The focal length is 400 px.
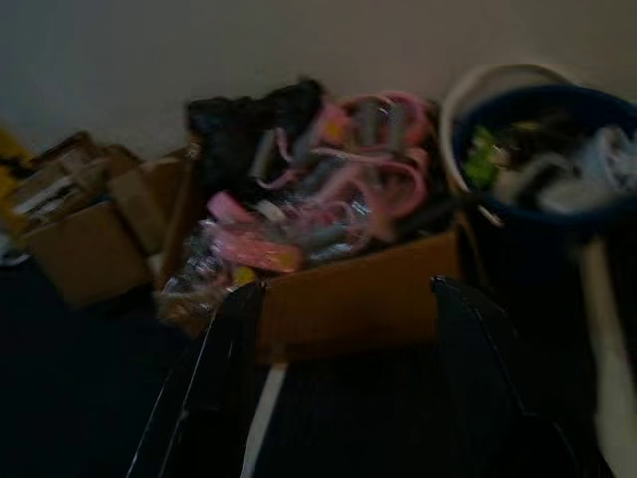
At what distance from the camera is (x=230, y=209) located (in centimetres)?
71.6

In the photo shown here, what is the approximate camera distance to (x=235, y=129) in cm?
80.4

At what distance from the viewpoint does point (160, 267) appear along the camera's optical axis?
2.358 feet

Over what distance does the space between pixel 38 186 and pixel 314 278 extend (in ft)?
2.702

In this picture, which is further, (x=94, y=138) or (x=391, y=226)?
(x=94, y=138)

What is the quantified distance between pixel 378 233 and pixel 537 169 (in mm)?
290

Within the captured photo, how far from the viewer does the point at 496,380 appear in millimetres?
71

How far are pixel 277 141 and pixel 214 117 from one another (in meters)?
0.152

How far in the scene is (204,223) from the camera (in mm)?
730

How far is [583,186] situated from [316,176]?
1.386 ft

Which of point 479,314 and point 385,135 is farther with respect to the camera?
point 385,135

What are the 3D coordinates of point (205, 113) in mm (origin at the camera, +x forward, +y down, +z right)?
(829, -250, -234)

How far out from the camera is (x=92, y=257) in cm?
106.0

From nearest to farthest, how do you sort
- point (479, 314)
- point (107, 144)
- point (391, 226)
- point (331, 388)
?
point (479, 314), point (391, 226), point (331, 388), point (107, 144)

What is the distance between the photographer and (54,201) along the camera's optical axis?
1013mm

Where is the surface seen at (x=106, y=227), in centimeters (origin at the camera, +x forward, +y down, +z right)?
(102.4, -1.8, -54.1)

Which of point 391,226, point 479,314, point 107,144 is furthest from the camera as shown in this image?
point 107,144

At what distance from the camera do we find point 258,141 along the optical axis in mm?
809

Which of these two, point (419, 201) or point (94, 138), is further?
point (94, 138)

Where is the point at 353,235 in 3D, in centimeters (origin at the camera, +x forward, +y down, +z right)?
(62.1, 0.2, 5.3)

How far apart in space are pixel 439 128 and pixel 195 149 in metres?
0.507

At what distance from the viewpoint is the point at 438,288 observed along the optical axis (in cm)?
10.7

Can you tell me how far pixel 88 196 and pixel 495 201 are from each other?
37.31 inches
